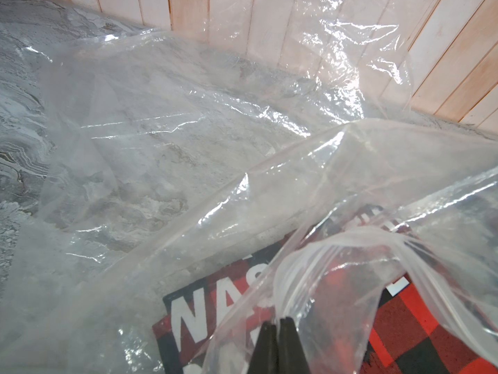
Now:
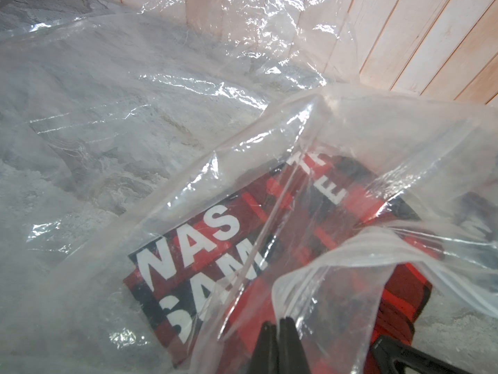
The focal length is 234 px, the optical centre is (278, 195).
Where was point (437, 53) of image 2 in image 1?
[429, 54]
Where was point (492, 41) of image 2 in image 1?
[484, 40]
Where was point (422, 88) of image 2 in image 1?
[415, 88]
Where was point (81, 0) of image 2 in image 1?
[58, 11]
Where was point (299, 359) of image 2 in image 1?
on the gripper
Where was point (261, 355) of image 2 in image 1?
on the gripper
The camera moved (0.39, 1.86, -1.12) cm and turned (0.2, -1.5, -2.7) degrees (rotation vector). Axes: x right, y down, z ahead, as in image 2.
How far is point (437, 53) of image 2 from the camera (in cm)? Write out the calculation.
In image 1: (429, 54)
Lens distortion: small, but non-square pixels can throw off triangulation
Depth by eye ≈ 42.2 cm
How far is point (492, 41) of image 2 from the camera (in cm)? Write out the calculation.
In image 1: (484, 40)
Lens distortion: small, but non-square pixels can throw off triangulation
Depth by eye ≈ 39.8 cm
